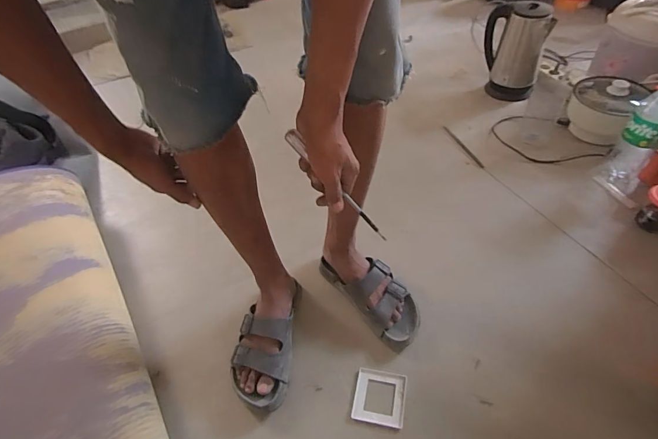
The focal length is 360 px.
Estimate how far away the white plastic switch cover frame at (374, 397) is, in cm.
62.7
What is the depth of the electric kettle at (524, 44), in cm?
116.4
